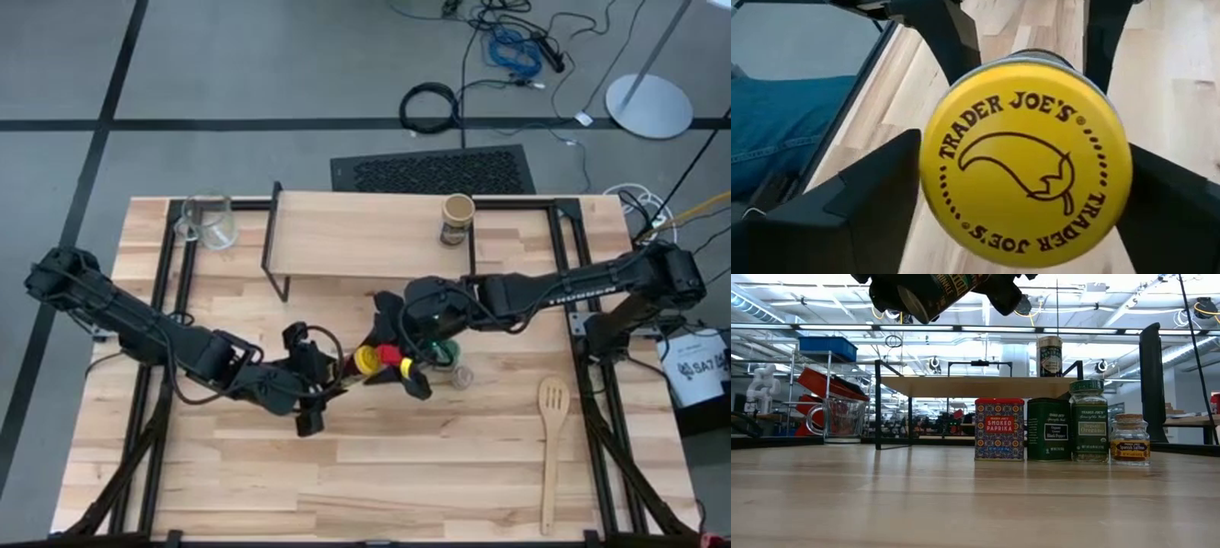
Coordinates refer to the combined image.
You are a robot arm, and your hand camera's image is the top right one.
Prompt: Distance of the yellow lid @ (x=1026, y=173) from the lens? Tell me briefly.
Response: Looks like 0.077 m.

